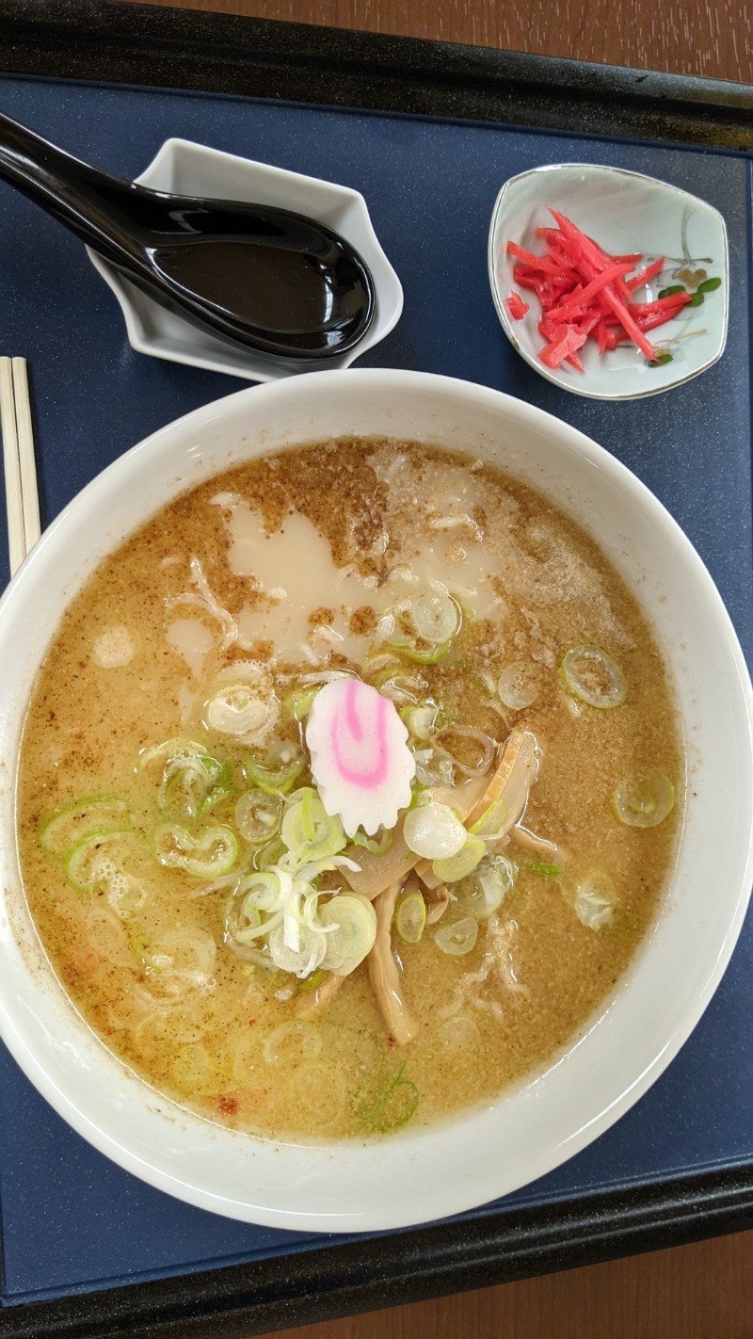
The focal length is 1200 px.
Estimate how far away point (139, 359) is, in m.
0.32
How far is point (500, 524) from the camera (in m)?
0.32
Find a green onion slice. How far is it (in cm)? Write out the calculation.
Location: (83, 822)
Endpoints: (40, 841), (126, 805)
Size in the image = sqrt((126 - 40)^2 + (841 - 805)^2) = 93 px
Real size: about 2.4 cm
Depth = focal length * real size / size in the image = 1200 * 2.4 / 93 = 31.0 cm
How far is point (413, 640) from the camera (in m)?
0.32
